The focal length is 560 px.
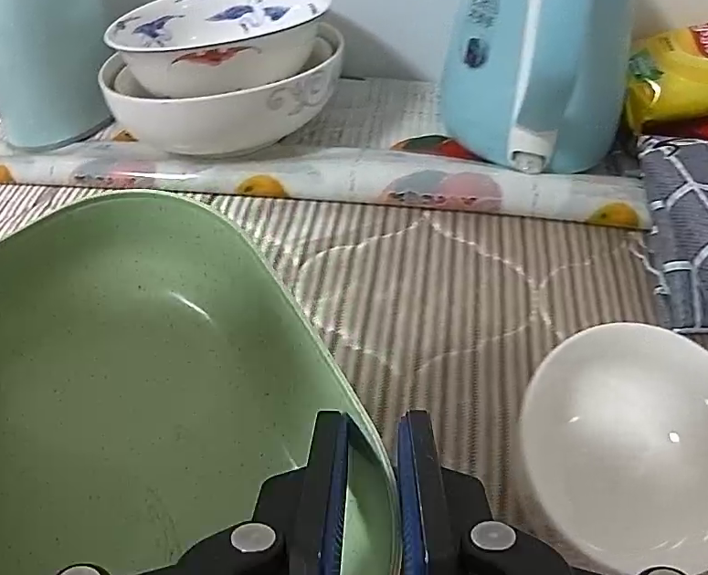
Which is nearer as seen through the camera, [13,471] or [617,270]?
[13,471]

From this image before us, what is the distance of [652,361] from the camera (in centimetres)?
24.2

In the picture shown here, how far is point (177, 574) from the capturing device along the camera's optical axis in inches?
2.67

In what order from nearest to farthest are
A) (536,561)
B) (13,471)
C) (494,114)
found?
(536,561) → (13,471) → (494,114)

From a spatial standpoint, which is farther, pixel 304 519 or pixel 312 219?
pixel 312 219

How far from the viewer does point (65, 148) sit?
0.441 metres

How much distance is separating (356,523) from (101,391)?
0.268 feet

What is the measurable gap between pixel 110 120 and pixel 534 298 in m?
0.401

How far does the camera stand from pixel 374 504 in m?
0.112

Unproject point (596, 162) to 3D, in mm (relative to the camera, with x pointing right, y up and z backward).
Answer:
(185, 96, -396)

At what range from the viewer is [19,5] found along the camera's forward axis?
1.162ft

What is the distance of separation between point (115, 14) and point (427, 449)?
555mm

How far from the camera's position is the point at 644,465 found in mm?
238

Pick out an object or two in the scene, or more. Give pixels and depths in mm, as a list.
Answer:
- striped quilt (453, 266): 348 mm
- green plate (106, 394): 146 mm

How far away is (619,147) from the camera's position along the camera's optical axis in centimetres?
42.1

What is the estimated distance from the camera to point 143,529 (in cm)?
13.1

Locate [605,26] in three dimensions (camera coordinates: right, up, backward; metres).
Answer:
(0.166, 0.174, -0.318)

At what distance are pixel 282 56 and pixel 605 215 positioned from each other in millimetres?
248
